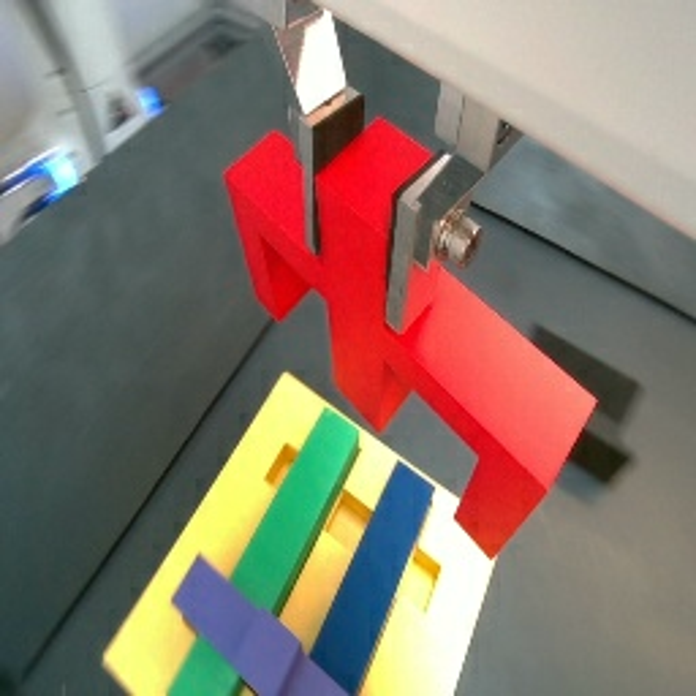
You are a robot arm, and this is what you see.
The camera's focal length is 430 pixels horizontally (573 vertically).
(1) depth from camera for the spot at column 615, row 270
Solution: Around 22 inches.
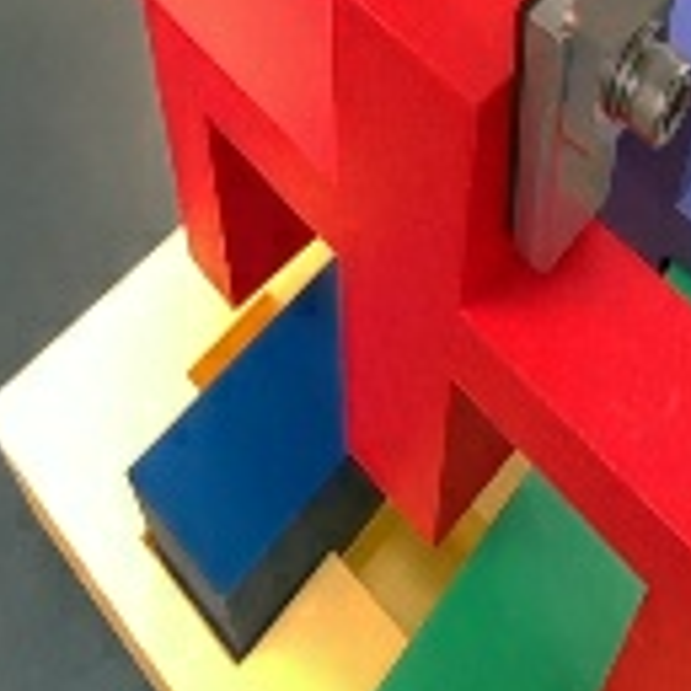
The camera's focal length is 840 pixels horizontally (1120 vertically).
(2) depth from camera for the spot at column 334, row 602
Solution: Around 9 inches.
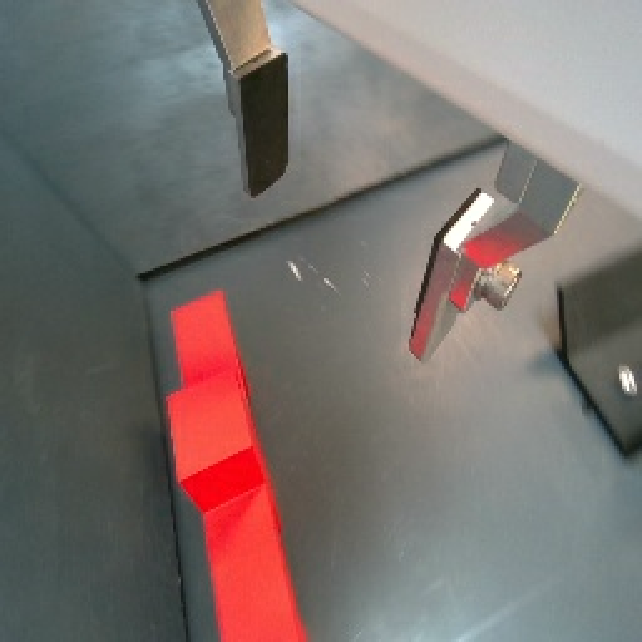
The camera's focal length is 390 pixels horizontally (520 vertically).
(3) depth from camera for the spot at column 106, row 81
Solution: Around 12 inches.
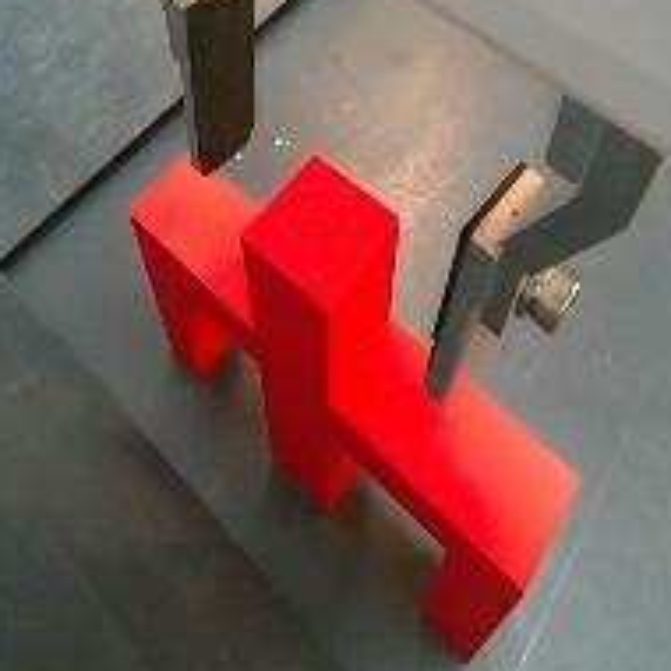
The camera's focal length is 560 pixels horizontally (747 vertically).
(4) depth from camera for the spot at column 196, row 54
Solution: Around 5 inches.
